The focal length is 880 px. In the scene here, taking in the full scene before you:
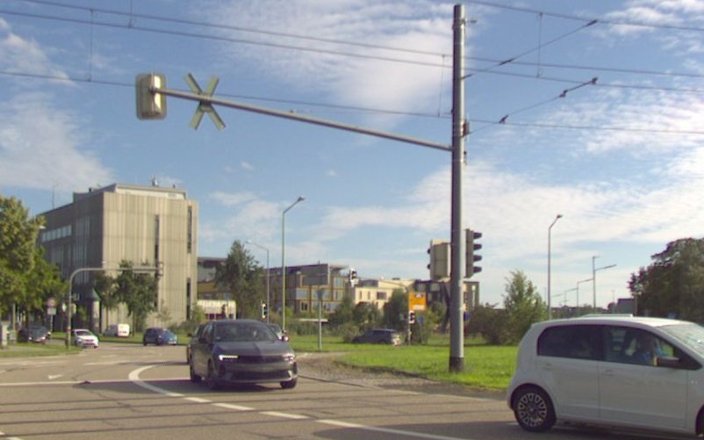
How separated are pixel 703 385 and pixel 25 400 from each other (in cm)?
1184

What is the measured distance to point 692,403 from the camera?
32.9 ft

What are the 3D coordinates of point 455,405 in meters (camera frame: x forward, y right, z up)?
(15.04, 1.75, -3.10)

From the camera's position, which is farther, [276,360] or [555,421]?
[276,360]

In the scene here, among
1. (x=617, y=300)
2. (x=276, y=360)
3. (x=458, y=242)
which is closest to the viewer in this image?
(x=276, y=360)

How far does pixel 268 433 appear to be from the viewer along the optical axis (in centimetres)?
1114

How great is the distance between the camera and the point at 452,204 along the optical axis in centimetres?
2123

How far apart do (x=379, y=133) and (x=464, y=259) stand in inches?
143

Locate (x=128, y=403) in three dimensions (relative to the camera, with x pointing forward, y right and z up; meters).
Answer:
(15.69, -4.14, -3.29)

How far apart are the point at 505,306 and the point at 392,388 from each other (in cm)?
6258

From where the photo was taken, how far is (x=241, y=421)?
41.4ft

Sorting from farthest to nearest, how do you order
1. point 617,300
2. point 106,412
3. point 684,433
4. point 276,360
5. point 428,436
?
point 617,300 → point 276,360 → point 106,412 → point 428,436 → point 684,433

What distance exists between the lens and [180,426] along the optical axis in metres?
11.8

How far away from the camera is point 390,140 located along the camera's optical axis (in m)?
20.6

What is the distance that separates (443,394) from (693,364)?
7.62 m

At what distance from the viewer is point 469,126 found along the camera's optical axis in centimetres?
2145

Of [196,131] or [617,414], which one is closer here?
[617,414]

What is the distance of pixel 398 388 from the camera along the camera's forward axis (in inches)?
733

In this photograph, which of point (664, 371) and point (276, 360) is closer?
point (664, 371)

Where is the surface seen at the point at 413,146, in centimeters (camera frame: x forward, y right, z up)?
(2083, 139, 165)

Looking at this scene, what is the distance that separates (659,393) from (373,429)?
3574mm

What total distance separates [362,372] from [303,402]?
784cm

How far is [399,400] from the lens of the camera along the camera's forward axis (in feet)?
52.7
